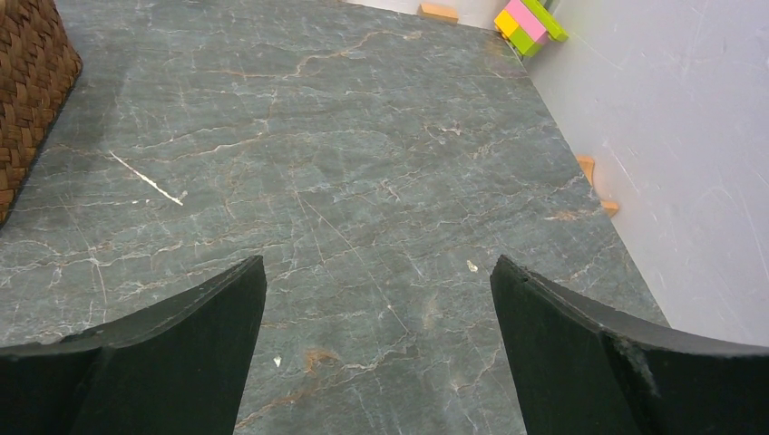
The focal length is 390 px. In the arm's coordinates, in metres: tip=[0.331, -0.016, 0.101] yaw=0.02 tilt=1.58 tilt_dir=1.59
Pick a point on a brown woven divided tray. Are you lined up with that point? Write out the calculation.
Brown woven divided tray: at (27, 82)
Spot straight below the gripper: (341, 351)
Gap right in the image: about -0.208 m
Gap up in the image: about 0.133 m
Image right, in the arm's axes = (cos(yaw), sin(yaw)) = (cos(0.02), sin(0.02)) = (1.000, 0.020)
Image up, in the arm's axes = (-sin(yaw), cos(yaw)) = (-0.020, 1.000)
Move = gap right * image right + gap up * image up = -0.208 * (1.000, 0.020) + 0.133 * (-0.020, 1.000) = (-0.211, 0.129) m
New position = tip + move = (0.331, -0.016) + (-0.211, 0.129) = (0.120, 0.113) m
Distance to move = sqrt((-0.211)^2 + 0.129^2) = 0.247 m
Lined up (within 0.02 m)? 0.247 >= 0.02, so no
